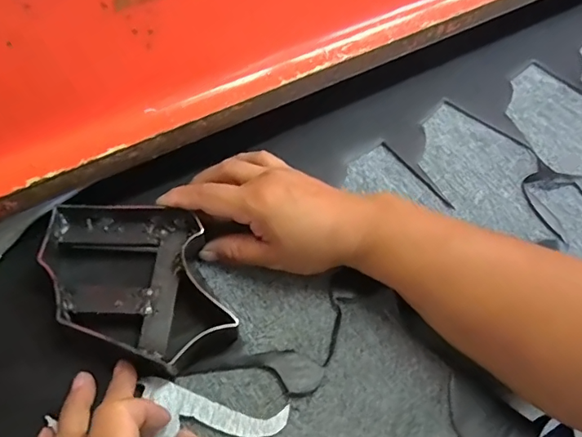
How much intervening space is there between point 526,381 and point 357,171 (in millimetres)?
204

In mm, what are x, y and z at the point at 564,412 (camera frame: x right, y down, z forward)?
(163, 116, 292)

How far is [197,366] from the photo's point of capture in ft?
1.09

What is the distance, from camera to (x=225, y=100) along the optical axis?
14.59 inches

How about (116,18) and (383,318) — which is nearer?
(116,18)

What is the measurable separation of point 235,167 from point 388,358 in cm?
17.6

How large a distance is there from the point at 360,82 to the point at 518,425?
1.182 ft

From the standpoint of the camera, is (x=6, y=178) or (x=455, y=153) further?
(x=455, y=153)

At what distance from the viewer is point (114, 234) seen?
0.35m

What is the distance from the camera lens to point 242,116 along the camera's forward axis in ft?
1.24

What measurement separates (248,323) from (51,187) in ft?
0.54

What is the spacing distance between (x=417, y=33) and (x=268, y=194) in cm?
21.0

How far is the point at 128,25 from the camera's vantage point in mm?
299

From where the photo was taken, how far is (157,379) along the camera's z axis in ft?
1.06

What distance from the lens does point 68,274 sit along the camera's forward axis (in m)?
0.34

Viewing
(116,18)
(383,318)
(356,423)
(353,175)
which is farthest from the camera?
(353,175)

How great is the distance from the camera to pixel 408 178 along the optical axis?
0.42 metres

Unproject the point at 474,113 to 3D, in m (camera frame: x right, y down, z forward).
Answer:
(0.173, -0.099, 0.461)

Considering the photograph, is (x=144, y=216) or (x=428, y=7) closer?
(x=144, y=216)

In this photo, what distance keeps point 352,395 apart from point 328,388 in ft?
0.05

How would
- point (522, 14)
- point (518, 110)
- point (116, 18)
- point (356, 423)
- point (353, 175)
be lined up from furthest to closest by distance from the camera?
point (522, 14) > point (518, 110) > point (353, 175) > point (356, 423) > point (116, 18)

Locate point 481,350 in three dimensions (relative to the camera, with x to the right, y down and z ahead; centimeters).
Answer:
(12.1, 8.4, 31.1)

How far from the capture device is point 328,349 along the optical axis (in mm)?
342
